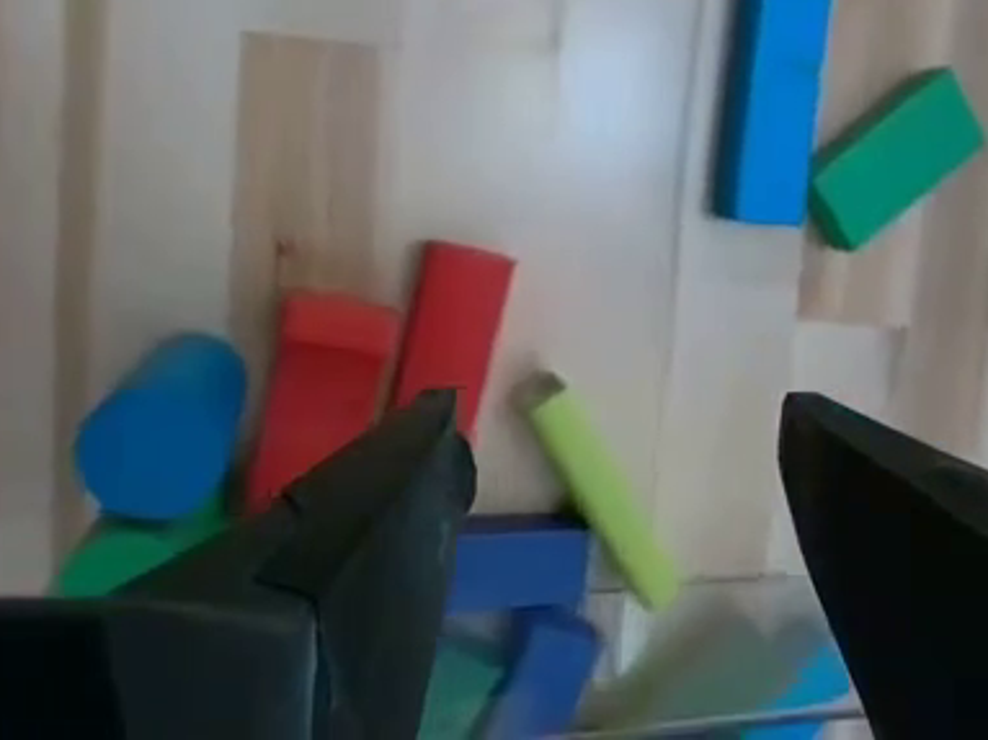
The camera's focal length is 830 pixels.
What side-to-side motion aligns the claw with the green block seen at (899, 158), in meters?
0.098 right

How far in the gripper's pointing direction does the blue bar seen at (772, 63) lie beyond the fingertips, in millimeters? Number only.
158

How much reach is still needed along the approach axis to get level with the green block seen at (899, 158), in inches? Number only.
6.4

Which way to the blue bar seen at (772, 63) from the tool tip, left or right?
right

